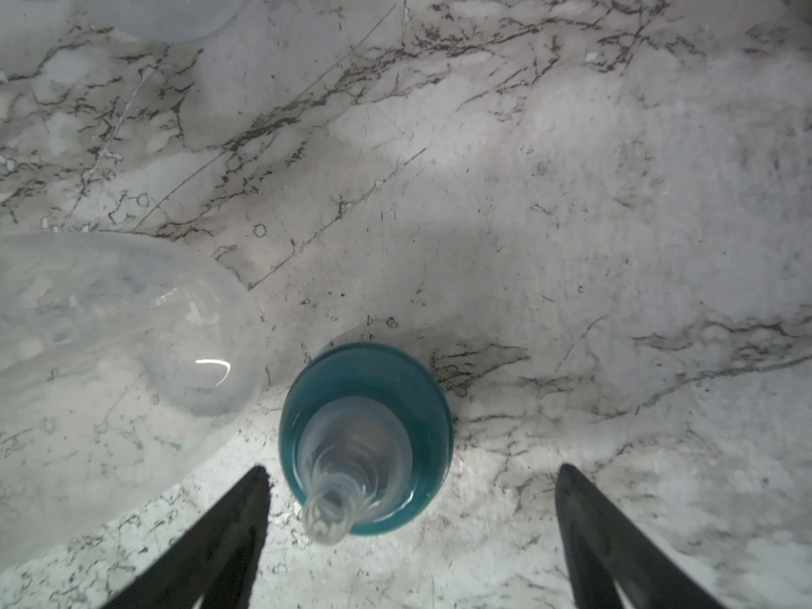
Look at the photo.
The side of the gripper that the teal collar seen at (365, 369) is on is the left.
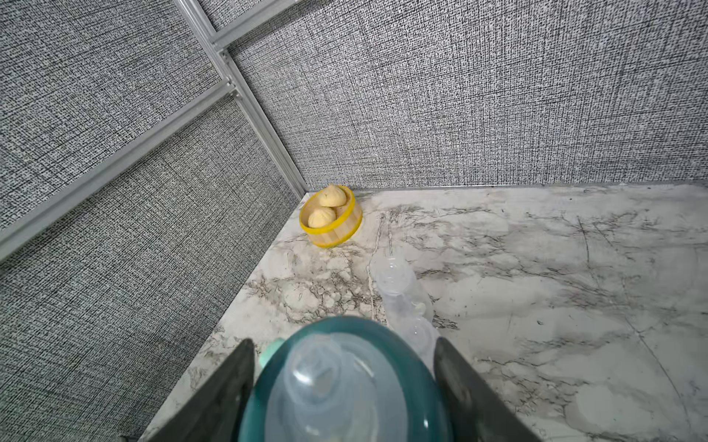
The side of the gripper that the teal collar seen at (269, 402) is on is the left.
